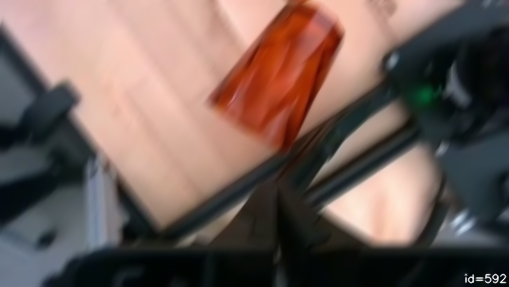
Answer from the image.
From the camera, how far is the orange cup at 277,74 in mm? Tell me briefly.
That's 205 mm.
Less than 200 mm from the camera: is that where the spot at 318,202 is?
No
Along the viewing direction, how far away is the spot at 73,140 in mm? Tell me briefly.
Close to 265 mm.
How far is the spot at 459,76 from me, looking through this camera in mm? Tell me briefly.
It's about 215 mm away.
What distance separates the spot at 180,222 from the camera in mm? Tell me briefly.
I'd estimate 270 mm.
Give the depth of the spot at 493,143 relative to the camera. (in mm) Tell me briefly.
It's 260 mm away.
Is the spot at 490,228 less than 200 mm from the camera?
No
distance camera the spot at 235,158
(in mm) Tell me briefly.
Approximately 281 mm.
